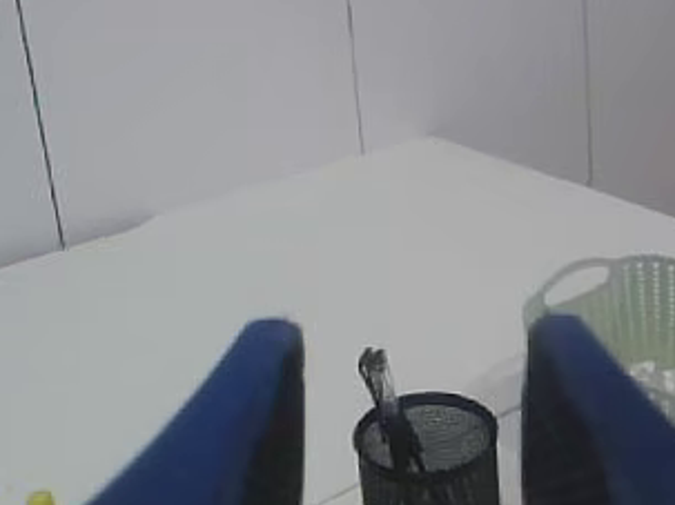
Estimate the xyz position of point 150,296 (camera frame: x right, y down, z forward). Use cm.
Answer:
(-18.2, 4.2, 109.7)

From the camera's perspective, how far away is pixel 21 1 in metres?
1.144

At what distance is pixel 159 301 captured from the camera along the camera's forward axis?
1085 mm

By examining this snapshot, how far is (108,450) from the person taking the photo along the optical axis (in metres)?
0.857

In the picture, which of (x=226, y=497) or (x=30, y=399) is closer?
(x=226, y=497)

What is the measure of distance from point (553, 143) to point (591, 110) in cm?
8.7

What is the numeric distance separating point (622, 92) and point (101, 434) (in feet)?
3.587

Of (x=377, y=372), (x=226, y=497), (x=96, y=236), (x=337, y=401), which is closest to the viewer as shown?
(x=226, y=497)

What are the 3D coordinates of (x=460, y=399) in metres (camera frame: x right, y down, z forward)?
(0.074, 0.088, 0.674)

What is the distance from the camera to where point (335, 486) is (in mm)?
784

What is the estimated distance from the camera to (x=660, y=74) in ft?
5.641

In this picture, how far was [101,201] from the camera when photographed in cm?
127.5

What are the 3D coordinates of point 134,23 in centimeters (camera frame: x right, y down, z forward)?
(-22.7, -25.6, 121.6)

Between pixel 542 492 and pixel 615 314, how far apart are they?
0.767 meters

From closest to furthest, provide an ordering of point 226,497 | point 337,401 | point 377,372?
point 226,497
point 377,372
point 337,401

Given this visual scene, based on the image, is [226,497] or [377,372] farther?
[377,372]

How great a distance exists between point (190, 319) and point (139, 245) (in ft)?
0.690

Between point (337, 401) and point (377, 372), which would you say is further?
point (337, 401)

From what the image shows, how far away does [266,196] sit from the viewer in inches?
52.40

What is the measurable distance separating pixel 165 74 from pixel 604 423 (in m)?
1.207

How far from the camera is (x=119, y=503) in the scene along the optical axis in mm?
86

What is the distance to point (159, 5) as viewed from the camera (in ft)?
4.017

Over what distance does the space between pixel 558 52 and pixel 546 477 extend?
60.66 inches
